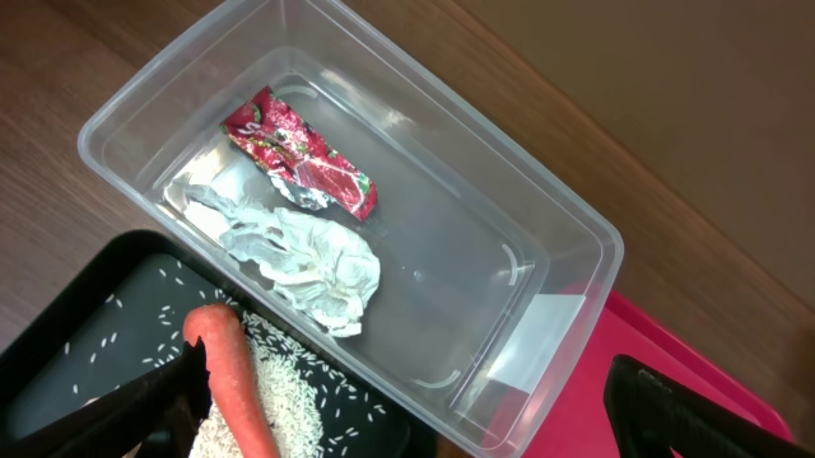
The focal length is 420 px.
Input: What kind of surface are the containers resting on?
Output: They are resting on a brown wood-grain surface.
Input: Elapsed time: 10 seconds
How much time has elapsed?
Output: 10 seconds have elapsed.
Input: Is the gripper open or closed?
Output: The gripper is open.
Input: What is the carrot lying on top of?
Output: White rice grains
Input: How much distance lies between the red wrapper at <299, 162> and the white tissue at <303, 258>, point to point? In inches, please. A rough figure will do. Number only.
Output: 3
